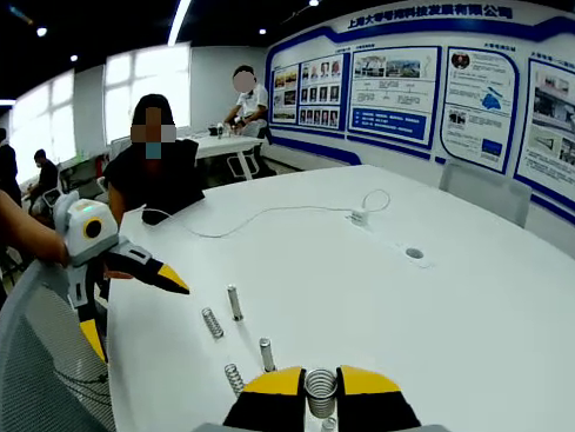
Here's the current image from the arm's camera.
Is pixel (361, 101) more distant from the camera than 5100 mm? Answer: no
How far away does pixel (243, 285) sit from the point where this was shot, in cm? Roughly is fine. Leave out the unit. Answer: 40
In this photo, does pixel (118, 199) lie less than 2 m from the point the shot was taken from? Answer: yes
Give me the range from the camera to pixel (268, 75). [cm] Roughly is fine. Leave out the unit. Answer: 440
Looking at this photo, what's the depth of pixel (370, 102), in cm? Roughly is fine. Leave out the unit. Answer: 250
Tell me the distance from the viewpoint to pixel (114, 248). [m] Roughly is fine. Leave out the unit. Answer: 0.27
